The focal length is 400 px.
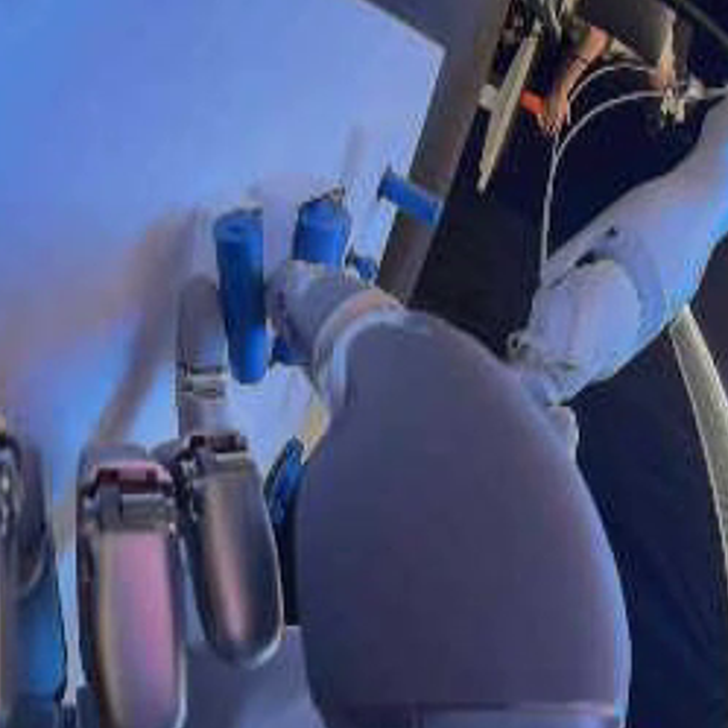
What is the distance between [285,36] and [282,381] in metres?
0.178

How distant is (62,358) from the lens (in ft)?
0.281

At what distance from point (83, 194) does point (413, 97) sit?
10.50 inches

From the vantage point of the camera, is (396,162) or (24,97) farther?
(396,162)

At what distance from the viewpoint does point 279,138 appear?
0.146 m

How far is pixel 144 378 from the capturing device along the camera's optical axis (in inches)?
4.89

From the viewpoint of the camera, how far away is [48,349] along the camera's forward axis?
80 mm

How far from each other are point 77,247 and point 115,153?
2.1cm

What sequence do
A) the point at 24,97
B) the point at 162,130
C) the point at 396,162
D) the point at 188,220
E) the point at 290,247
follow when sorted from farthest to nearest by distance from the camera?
the point at 396,162, the point at 290,247, the point at 188,220, the point at 162,130, the point at 24,97

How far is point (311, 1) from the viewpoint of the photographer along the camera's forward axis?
0.126 meters

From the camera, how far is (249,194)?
14.3 centimetres

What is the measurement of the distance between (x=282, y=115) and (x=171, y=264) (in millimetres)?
66

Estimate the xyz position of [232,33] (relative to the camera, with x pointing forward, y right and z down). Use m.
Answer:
(0.099, -0.035, -0.081)

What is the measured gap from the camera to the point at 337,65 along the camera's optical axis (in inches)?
6.44

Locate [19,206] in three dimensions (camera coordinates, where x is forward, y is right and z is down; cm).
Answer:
(5.9, -7.1, -2.9)

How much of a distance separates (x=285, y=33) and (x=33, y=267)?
105mm

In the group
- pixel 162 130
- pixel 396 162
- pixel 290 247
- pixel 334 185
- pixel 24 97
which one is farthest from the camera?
pixel 396 162

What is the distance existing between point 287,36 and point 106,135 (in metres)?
0.078

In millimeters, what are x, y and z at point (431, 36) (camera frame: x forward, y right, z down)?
(267, 59, -198)

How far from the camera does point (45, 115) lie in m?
0.058

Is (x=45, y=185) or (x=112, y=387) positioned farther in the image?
(x=112, y=387)

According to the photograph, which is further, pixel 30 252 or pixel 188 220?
pixel 188 220

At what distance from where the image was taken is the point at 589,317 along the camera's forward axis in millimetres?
359
